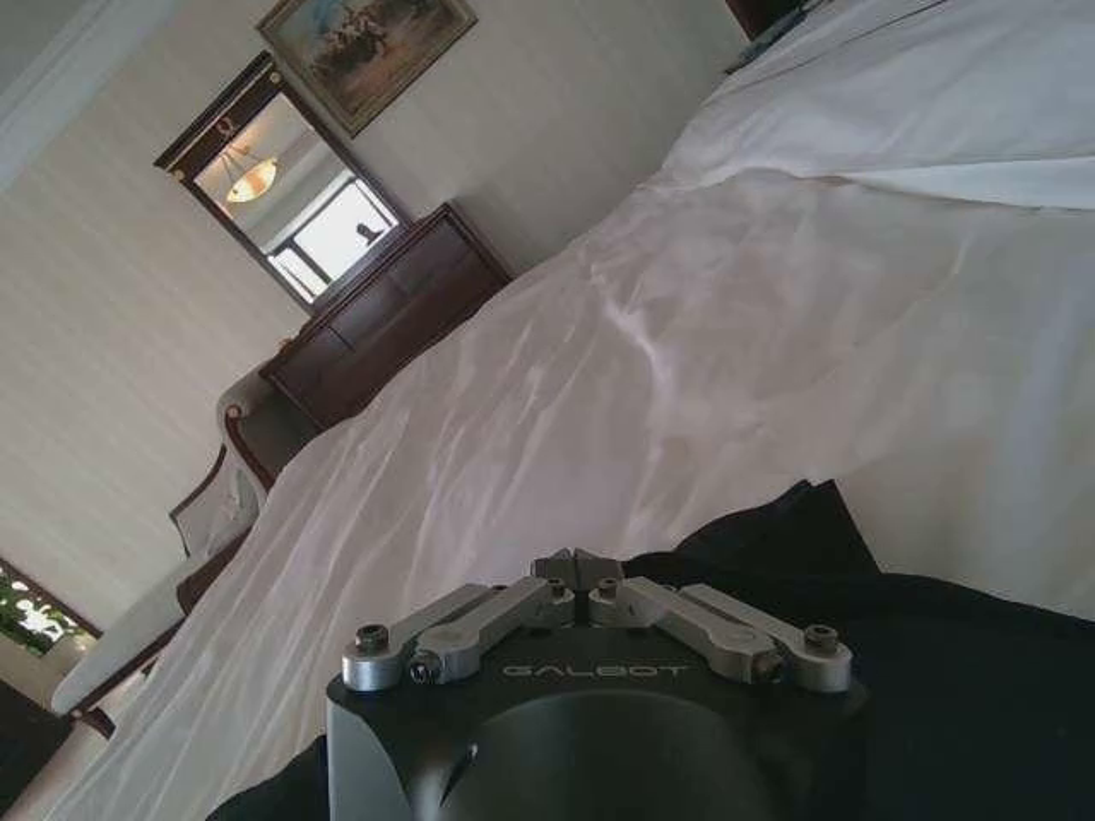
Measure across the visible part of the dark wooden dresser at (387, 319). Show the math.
Actual size ~ 111.4 cm
Opposite edges: (294, 403), (476, 240)
Apparent size = sqrt((476 - 294)**2 + (403 - 240)**2) = 244 px
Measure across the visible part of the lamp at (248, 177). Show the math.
Actual size ~ 23.0 cm
Opposite edges: (248, 149), (248, 200)
Apparent size = 200 - 149 = 51 px
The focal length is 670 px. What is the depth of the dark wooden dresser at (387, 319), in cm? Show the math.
Depth = focal length * actual size / apparent size = 670 * 111.4 / 244 = 305.9 cm
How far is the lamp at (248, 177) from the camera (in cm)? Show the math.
Depth = focal length * actual size / apparent size = 670 * 23.0 / 51 = 302.2 cm
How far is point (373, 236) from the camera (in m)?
3.260
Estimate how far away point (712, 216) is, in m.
0.750
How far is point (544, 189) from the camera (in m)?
3.262
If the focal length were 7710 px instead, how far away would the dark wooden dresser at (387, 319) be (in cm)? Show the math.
Depth = focal length * actual size / apparent size = 7710 * 111.4 / 244 = 3520.1 cm
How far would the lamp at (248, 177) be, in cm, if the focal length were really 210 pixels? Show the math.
Depth = focal length * actual size / apparent size = 210 * 23.0 / 51 = 94.7 cm
